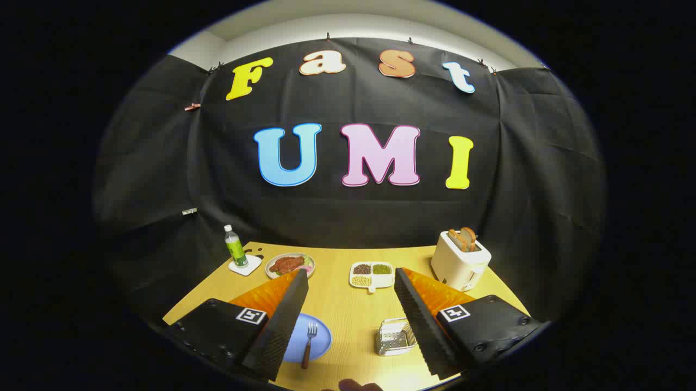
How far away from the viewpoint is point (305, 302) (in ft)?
1.491

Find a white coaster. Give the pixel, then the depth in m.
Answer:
[244, 266], 0.599 m

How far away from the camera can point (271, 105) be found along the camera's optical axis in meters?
0.681

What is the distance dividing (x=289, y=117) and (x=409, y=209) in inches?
29.32

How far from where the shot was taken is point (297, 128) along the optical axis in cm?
71.1

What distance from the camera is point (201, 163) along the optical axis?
76.1 centimetres

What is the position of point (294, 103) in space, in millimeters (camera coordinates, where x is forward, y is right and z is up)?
(677, -267, 531)

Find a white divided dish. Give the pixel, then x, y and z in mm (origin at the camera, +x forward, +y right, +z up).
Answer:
(372, 275), at (592, 74, -299)

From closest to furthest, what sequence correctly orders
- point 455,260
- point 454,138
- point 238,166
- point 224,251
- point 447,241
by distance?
point 455,260 → point 447,241 → point 454,138 → point 238,166 → point 224,251

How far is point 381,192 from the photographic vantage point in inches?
30.43

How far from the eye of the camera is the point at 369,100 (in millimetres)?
662

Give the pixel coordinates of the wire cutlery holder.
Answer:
(394, 337)

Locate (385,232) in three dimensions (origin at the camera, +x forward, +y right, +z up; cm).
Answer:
(82.4, 16.1, -16.0)

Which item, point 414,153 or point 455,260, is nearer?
point 455,260

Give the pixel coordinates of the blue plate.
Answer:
(318, 336)

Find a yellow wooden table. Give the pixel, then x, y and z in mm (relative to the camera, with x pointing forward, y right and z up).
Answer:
(337, 304), at (455, -43, -352)

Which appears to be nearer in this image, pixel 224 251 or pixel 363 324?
pixel 363 324

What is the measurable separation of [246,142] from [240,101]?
0.305 m

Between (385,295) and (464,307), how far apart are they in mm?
510

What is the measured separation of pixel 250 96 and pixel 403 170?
91.1cm

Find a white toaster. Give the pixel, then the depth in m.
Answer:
(459,260), 0.416 m

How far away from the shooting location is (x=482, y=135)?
664mm

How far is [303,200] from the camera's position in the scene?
0.800 metres
